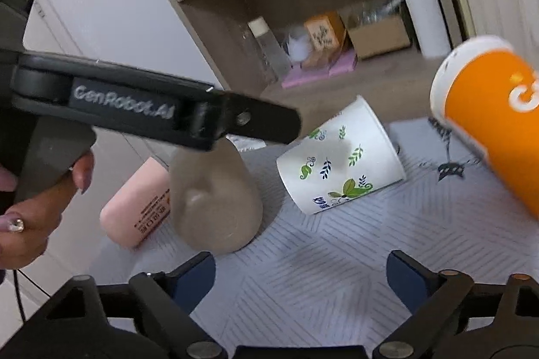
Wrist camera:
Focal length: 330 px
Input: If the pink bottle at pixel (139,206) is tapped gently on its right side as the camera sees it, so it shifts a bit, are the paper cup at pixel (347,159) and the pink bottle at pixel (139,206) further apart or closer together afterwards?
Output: further apart
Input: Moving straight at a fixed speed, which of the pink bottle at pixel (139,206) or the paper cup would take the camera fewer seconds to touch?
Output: the paper cup
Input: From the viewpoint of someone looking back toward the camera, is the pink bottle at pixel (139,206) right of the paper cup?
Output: yes
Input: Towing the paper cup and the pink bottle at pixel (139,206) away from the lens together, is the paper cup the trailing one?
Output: yes
